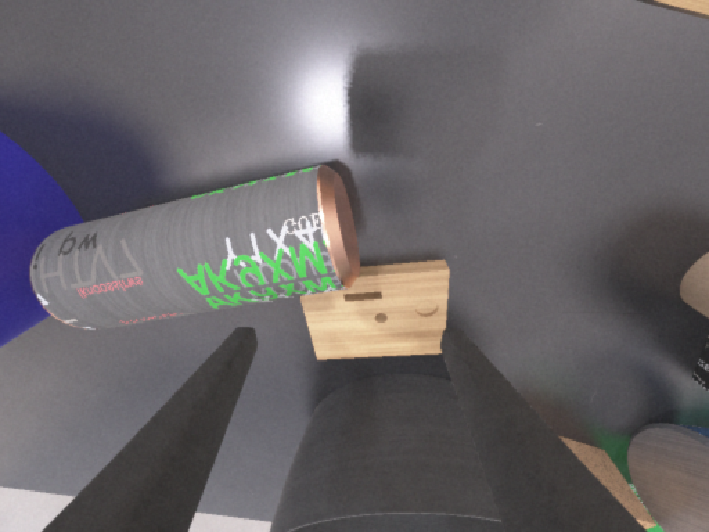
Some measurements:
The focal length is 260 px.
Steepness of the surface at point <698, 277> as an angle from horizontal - 85 degrees
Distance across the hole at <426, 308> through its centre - 1.3 centimeters
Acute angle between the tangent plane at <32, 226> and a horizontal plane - 90 degrees
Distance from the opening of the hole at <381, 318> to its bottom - 0.6 centimeters
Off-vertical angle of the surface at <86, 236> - 28 degrees
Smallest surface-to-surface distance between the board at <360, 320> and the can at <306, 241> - 0.9 centimeters
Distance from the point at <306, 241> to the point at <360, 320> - 8.4 centimeters
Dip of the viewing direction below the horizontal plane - 60 degrees
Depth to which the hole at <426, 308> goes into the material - 0.3 centimeters
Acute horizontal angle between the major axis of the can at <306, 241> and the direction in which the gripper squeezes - 14 degrees
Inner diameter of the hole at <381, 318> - 0.8 centimeters
